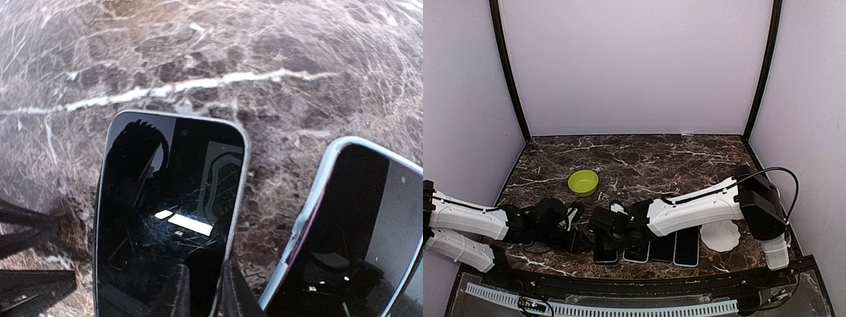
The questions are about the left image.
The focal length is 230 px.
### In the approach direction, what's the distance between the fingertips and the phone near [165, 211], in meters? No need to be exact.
0.03 m ahead.

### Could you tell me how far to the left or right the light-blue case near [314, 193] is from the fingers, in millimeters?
My estimate is 49 mm to the right.

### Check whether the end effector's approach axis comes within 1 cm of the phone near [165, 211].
no

